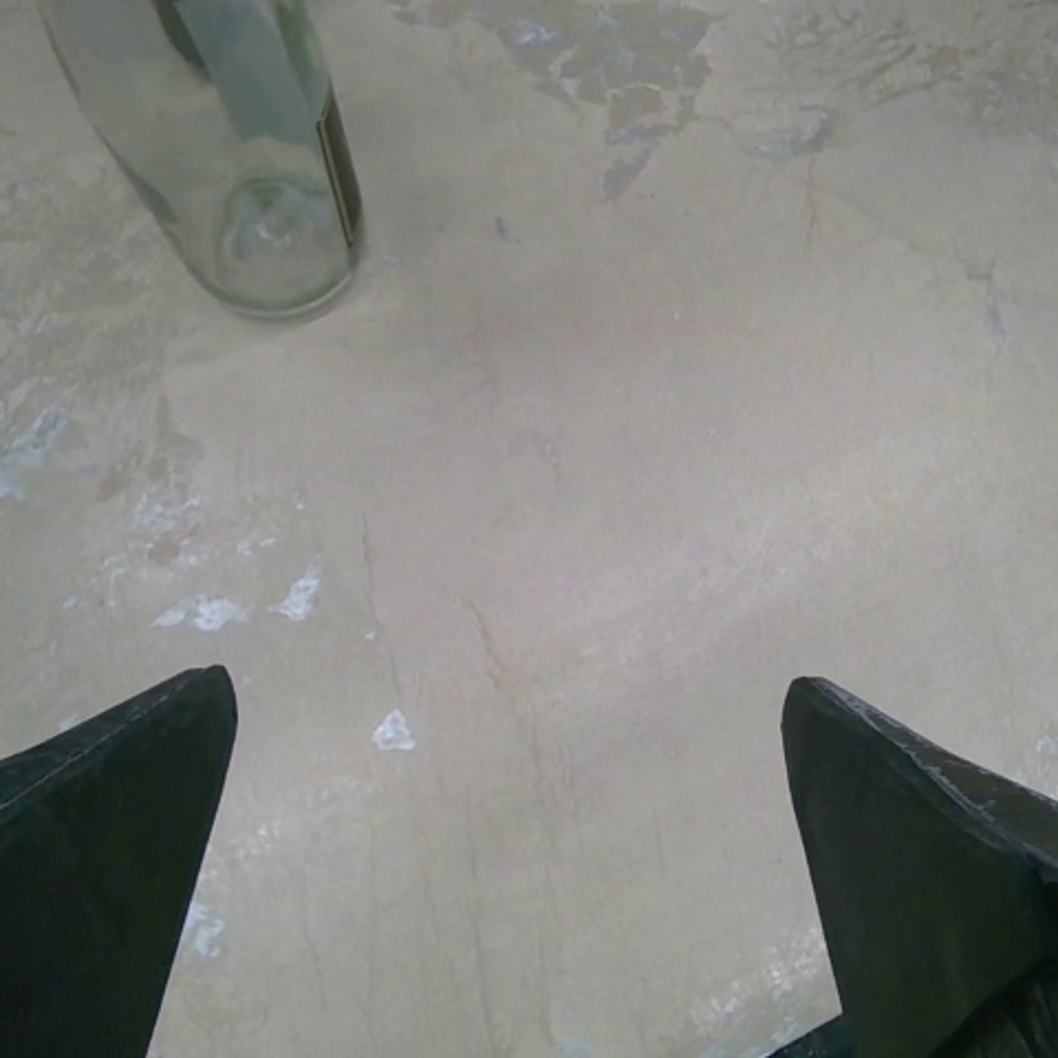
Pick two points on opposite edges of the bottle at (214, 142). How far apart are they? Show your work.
True size ~ 7.4 cm
Endpoints: (127, 172), (334, 103)
Size in pixels = sqrt((334 - 127)**2 + (172 - 103)**2) = 218 px
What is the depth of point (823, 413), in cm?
43.4
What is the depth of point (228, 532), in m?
0.409
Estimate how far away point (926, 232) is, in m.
0.456
